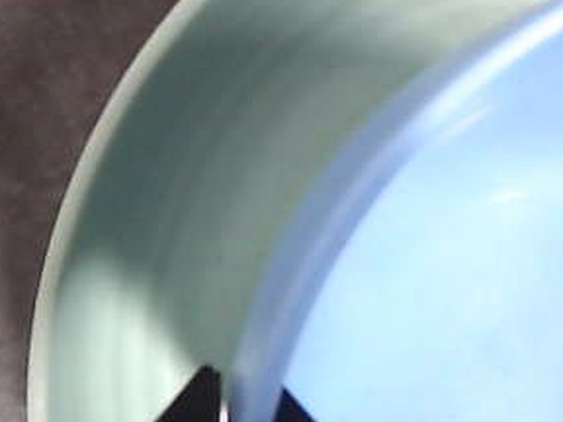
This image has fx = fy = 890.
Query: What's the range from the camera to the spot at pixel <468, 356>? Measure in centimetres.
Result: 17
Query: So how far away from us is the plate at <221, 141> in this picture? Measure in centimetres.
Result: 17
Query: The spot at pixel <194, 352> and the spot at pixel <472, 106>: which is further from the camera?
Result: spot at pixel <194, 352>
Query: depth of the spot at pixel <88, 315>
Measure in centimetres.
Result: 15
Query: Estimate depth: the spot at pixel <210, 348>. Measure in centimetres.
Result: 17
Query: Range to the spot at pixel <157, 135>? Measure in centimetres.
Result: 15
